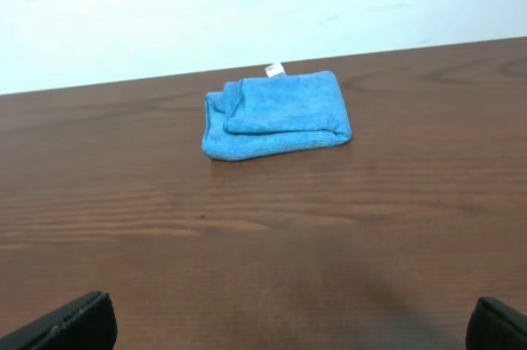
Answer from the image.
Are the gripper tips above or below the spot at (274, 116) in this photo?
In the photo, the gripper tips are below the spot at (274, 116).

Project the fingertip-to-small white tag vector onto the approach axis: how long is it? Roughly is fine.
About 434 mm along the axis.

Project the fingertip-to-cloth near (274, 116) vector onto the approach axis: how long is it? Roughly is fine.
About 334 mm along the axis.

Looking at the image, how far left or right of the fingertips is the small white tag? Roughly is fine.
For the small white tag: 19 mm left.

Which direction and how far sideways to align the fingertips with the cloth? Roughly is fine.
16 mm left, more or less.

